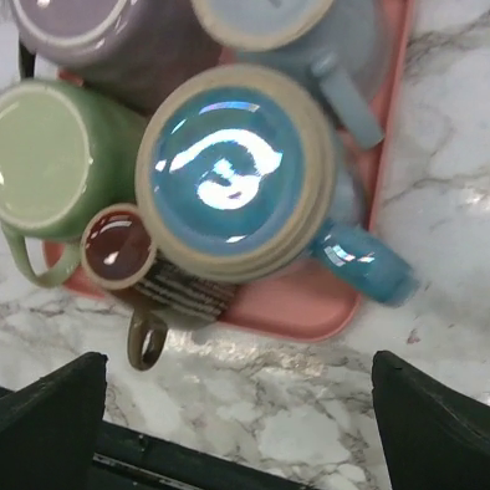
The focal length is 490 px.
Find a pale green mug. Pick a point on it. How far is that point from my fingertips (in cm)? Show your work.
Where the fingertips would meet: pixel (237, 365), depth ~ 14.9 cm
Pale green mug: pixel (56, 152), depth ~ 23.7 cm
Ahead = object depth - fingertip depth = 23.7 - 14.9 = 8.8 cm
Right of the fingertips ~ -9.2 cm
Down from the fingertips ~ -9.2 cm
Distance = sqrt(ahead**2 + right**2 + down**2) = sqrt(8.8**2 + (-9.2)**2 + (-9.2)**2) = 15.7 cm
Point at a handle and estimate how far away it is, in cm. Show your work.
Position in the image: (346, 100)
Edges: (333, 110), (360, 93)
Apparent span = sqrt((360 - 333)**2 + (110 - 93)**2) = 32 px
Actual span ~ 1.5 cm
Distance = focal length * actual span / apparent span = 490 * 1.5 / 32 = 23.0 cm
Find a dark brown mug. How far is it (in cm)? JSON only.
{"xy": [167, 297], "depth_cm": 24.5}
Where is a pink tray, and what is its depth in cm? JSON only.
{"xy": [305, 305], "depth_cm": 29.8}
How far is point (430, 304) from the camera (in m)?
0.280
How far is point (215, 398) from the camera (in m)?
0.325
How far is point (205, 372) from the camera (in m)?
0.325
